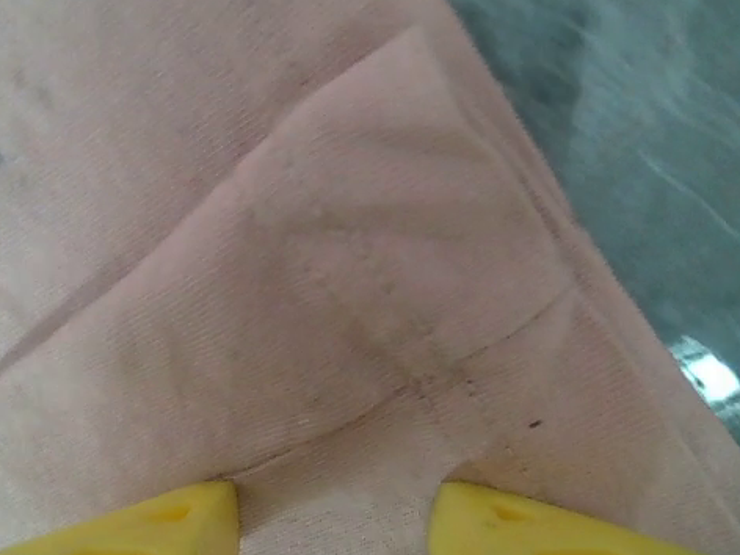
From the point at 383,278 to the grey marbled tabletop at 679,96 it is 4.1 centimeters.
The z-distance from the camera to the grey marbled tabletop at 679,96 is 7.2 centimeters.
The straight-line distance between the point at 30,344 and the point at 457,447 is 6.7 centimeters.
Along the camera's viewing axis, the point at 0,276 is 9.0 centimeters out.
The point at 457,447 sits 8.6 centimeters from the camera.
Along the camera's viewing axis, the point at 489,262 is 8.0 centimeters out.
